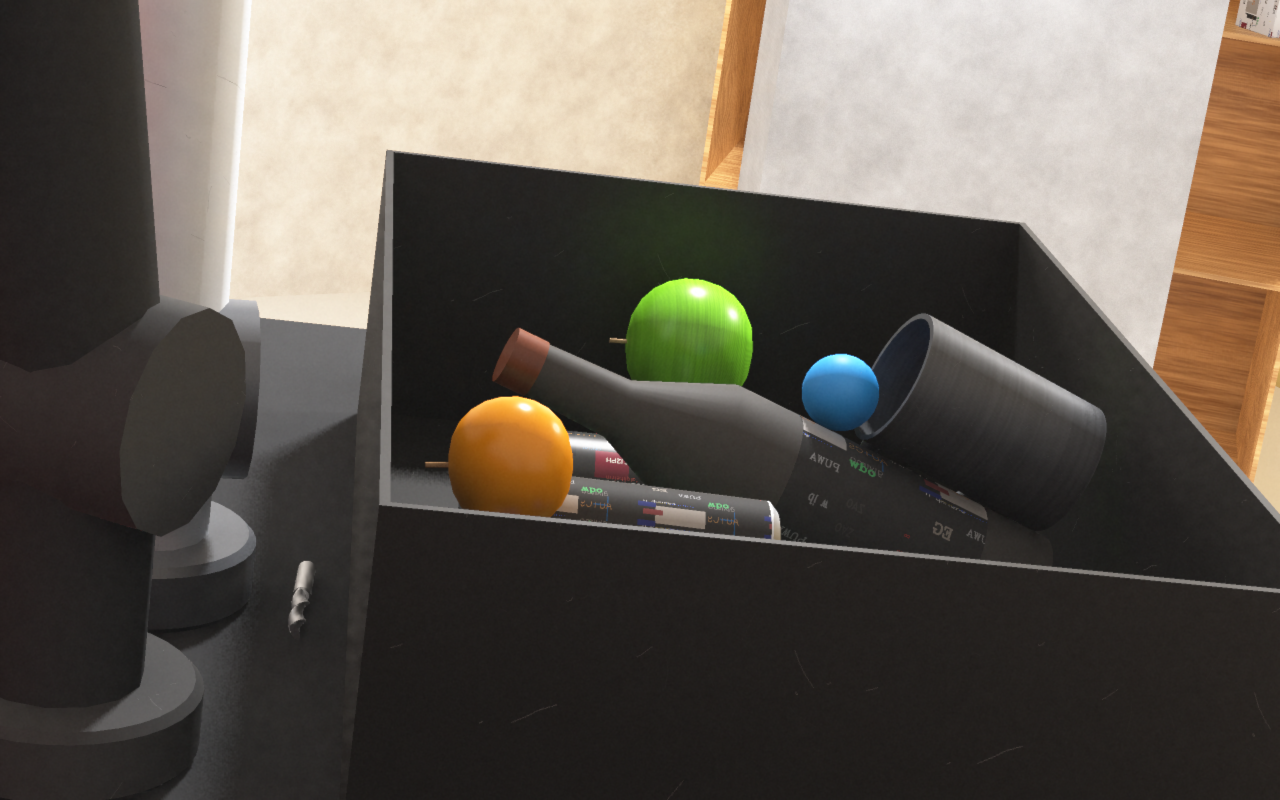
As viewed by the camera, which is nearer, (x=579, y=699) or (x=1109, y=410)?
(x=579, y=699)

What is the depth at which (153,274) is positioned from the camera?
1.07 metres

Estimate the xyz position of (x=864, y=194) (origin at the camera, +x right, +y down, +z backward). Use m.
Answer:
(0.233, -0.213, -2.717)

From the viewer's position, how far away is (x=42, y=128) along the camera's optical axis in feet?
3.30

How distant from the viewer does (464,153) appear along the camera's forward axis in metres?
4.38

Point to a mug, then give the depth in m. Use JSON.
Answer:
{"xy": [983, 424], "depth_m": 1.325}

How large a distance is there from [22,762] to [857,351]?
70.6 centimetres

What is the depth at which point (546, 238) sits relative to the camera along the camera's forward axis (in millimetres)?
1610

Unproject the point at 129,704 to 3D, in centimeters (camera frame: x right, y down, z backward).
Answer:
(-22.0, 13.2, -113.1)

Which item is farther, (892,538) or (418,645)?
(892,538)

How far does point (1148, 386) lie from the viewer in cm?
135.0

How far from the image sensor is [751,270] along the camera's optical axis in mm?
1628

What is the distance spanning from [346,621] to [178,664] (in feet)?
0.55

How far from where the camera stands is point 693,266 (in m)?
1.62

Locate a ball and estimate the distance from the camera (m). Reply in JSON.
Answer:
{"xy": [840, 392], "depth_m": 1.335}

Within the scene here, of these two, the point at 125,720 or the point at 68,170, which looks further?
the point at 125,720

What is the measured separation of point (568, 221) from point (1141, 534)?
1.449ft

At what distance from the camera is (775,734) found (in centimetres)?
106.9

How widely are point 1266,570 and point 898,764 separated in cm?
20.4
